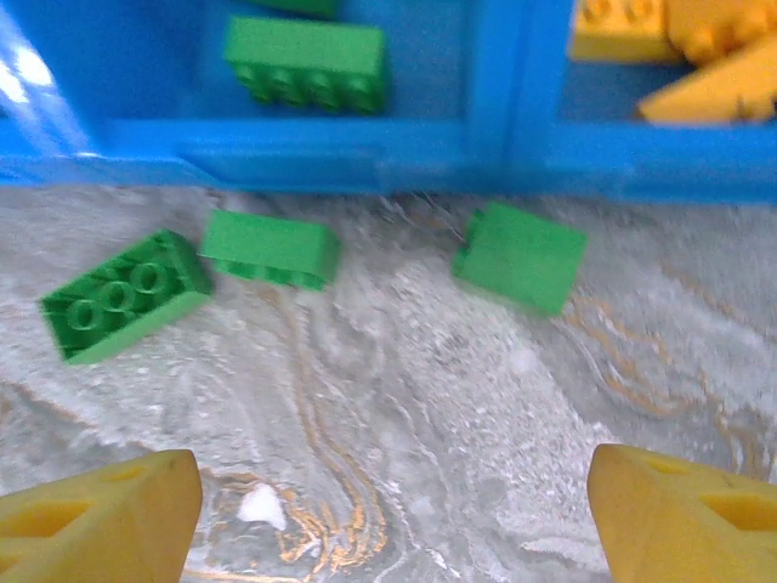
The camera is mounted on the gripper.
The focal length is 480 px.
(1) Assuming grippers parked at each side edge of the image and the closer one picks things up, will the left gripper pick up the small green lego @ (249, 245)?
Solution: Yes.
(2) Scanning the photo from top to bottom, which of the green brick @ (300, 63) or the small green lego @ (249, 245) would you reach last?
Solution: The small green lego.
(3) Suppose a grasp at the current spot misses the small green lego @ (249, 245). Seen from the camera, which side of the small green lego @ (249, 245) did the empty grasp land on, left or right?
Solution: Right.
